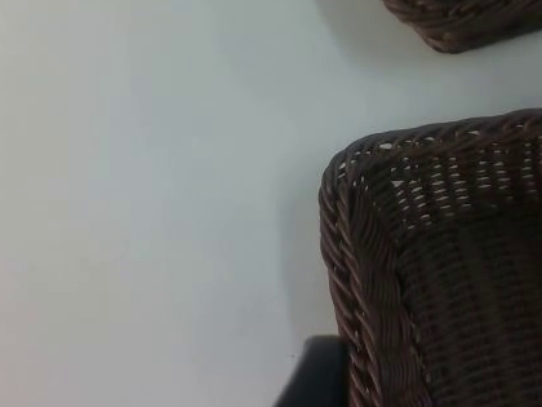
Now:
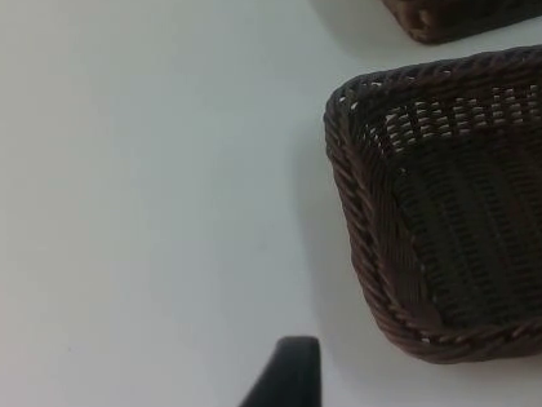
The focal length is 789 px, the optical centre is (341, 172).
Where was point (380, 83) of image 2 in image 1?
[389, 145]
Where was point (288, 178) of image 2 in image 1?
[274, 236]
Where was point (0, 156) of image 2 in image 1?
out of view
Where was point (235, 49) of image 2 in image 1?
[214, 46]
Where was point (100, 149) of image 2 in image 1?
[51, 182]
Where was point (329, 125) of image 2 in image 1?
[325, 210]
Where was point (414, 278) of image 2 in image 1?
[419, 402]
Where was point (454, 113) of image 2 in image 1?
[476, 176]
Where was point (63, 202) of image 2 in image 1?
[9, 256]
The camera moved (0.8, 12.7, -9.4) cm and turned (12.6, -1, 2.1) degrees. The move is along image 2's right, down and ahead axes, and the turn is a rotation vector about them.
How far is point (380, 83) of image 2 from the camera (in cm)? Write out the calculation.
Same point in image 1: (389, 145)
Lens distortion: small
Corrected for the turn = (389, 145) rotated by (-12.6, 1, -2.1) degrees = (406, 318)
Disparity in y = 318 - 83 = 235 px
Pixels from centre = 318 - 172 = 146 px
Depth = (focal length * move down - pixels from centre * move ahead) / disparity = (789 * 12.7 - 146 * (-9.4)) / 235 = (10020.3 - (-1372.4)) / 235 = 11392.7 / 235 = 48.5 cm
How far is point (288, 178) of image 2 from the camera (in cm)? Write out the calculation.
Same point in image 1: (274, 236)
Lens distortion: small
Corrected for the turn = (274, 236) rotated by (-12.6, 1, -2.1) degrees = (291, 419)
Disparity in y = 419 - 178 = 241 px
Pixels from centre = 419 - 172 = 247 px
Depth = (focal length * move down - pixels from centre * move ahead) / disparity = (789 * 12.7 - 247 * (-9.4)) / 241 = (10020.3 - (-2321.8)) / 241 = 12342.1 / 241 = 51.2 cm
